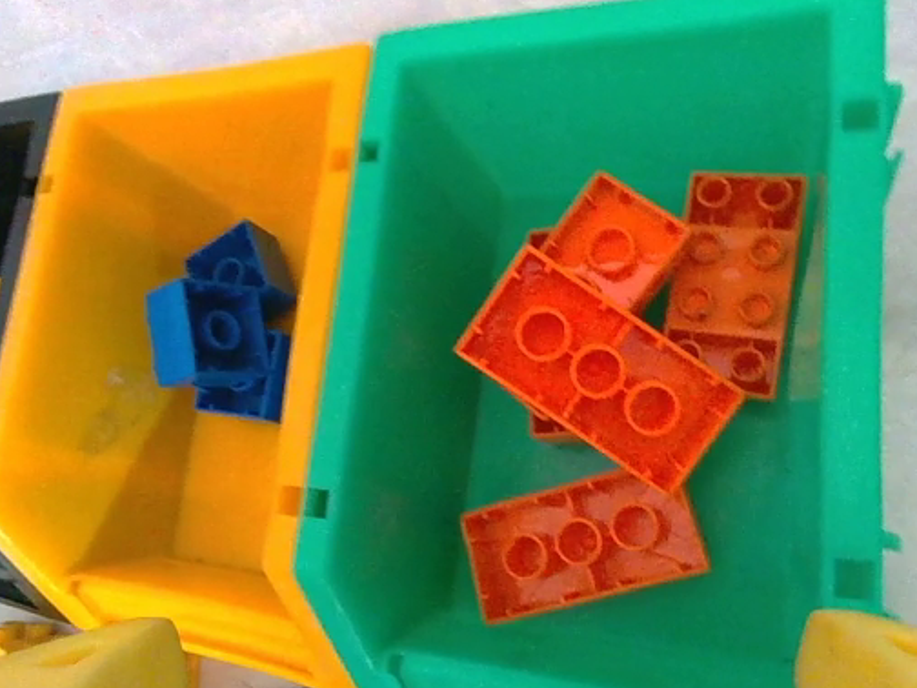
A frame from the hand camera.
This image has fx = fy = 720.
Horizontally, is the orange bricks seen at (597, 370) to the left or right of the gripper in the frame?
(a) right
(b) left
a
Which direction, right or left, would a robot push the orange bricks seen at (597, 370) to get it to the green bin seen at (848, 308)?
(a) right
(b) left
a
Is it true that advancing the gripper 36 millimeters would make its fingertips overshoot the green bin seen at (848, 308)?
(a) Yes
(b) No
b
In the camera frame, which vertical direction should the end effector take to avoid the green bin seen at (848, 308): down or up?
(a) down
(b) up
a
